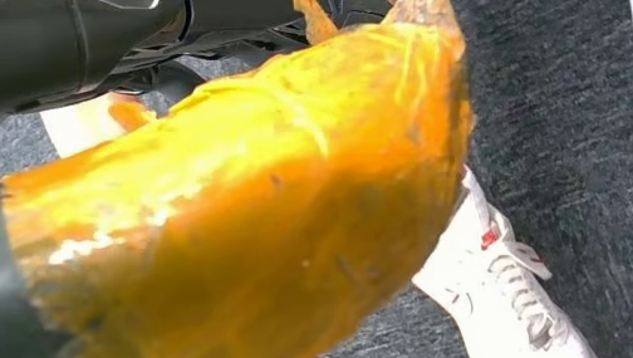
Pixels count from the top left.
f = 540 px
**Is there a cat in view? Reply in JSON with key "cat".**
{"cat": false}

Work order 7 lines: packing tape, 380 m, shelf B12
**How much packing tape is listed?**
380 m

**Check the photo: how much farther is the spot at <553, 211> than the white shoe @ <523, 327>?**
~10.9 cm.

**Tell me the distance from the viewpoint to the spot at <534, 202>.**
~58.4 cm.

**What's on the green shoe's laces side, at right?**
The shoe is white, with a small red mark.

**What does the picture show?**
A large, shiny yellow-orange object fills the view above a dark carpet, with a white lace-up shoe on the right and black equipment at the top left.

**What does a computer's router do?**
Forwards data between networks

